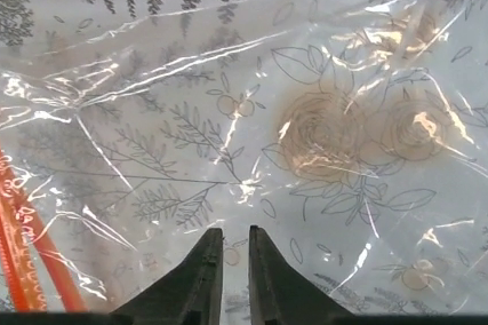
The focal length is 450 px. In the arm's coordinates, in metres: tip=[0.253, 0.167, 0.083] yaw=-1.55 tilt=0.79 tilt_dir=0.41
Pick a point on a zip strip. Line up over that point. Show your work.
Zip strip: pixel (16, 223)
Going straight down, the gripper lands at: (291, 198)
Offset right in the picture ≈ -0.101 m
Offset up in the picture ≈ -0.005 m
Picture right, in the arm's axes = (cos(yaw), sin(yaw)) = (cos(-1.55), sin(-1.55)) = (0.021, -1.000)
Picture up, in the arm's axes = (-sin(yaw), cos(yaw)) = (1.000, 0.021)
Move = offset right × picture right + offset up × picture up = -0.101 × (0.021, -1.000) + (-0.005) × (1.000, 0.021) = (-0.007, 0.101) m
Target = tip + move = (0.253, 0.167) + (-0.007, 0.101) = (0.246, 0.268) m
Distance to move = √((-0.007)² + 0.101²) = 0.101 m
Lined up already (within 0.02 m)? 0.101 ≥ 0.02, so no
